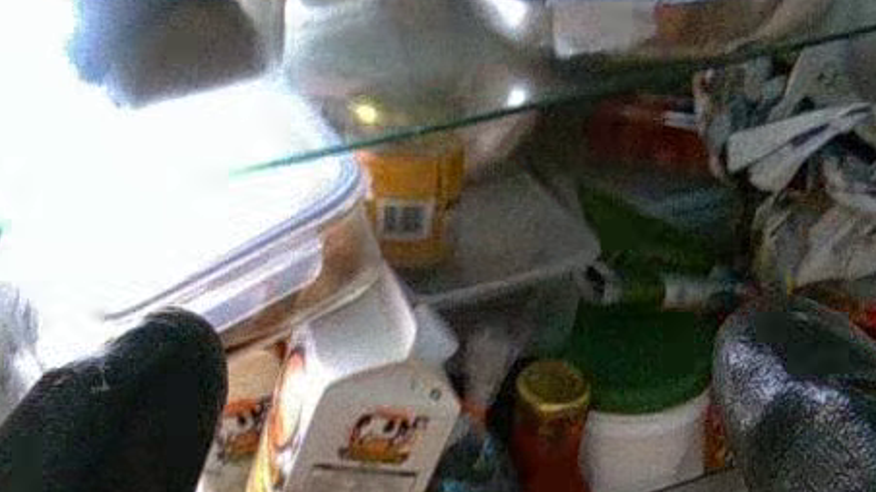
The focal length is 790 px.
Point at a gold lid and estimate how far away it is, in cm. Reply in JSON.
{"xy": [555, 388], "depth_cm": 40.6}
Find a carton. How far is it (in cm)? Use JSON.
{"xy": [361, 417], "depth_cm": 35.2}
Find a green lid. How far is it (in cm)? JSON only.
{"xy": [644, 361], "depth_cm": 43.1}
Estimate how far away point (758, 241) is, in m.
0.445
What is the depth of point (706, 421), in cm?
44.5
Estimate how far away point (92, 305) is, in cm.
32.5
